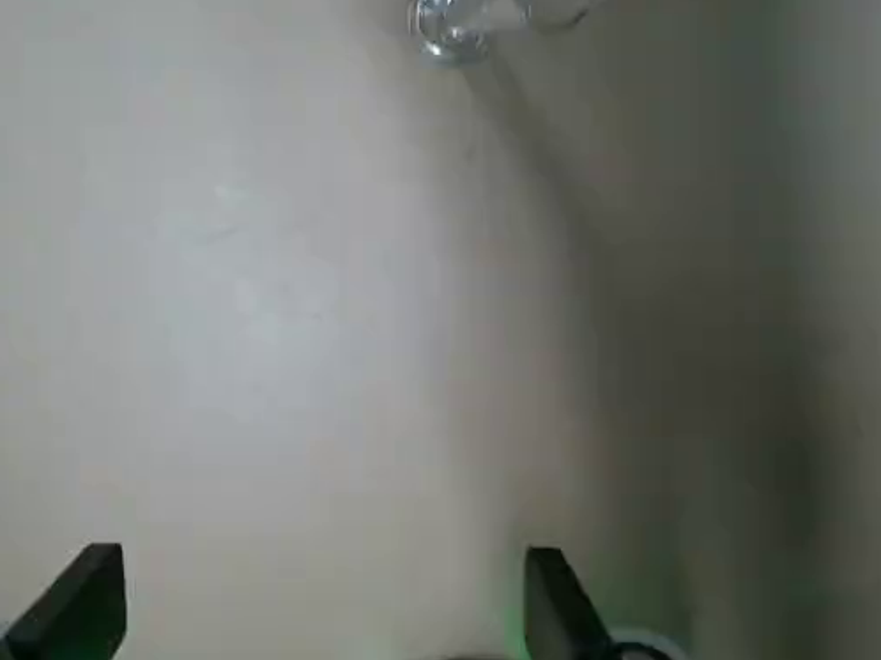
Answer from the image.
<question>Which way and how far, on each of its three axes, should the hand travel to reach the cylinder located at (490, 7)?</question>
<answer>Right: 8.7 cm; up: 23.1 cm; forward: 34.0 cm.</answer>
